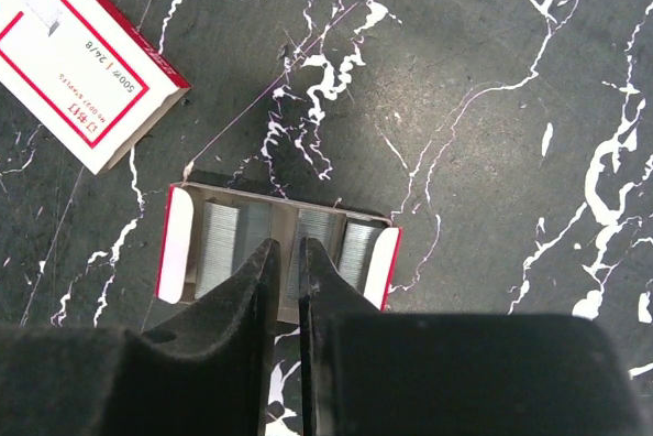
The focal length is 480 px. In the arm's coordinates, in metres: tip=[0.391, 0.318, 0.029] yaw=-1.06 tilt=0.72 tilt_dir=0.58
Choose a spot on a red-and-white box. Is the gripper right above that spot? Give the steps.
Red-and-white box: at (18, 4)
Spot straight below the gripper: (289, 241)
Offset right in the picture ≈ -0.077 m
Offset up in the picture ≈ 0.073 m
Picture right, in the arm's axes = (cos(yaw), sin(yaw)) = (cos(-1.06), sin(-1.06)) = (0.489, -0.872)
Picture up, in the arm's axes = (-sin(yaw), cos(yaw)) = (0.872, 0.489)
Move = offset right * picture right + offset up * picture up = -0.077 * (0.489, -0.872) + 0.073 * (0.872, 0.489) = (0.026, 0.103) m
Goal = tip + move = (0.391, 0.318) + (0.026, 0.103) = (0.417, 0.421) m
Distance to move = sqrt(0.026^2 + 0.103^2) = 0.106 m
Lined up (within 0.02 m)? 0.106 >= 0.02, so no
